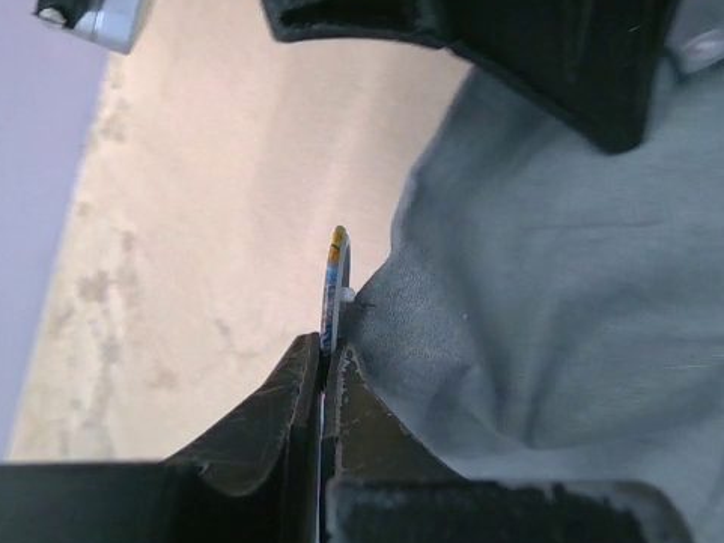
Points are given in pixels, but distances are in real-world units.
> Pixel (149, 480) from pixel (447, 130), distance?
0.182 metres
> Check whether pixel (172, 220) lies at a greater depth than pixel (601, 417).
yep
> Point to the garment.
(592, 265)
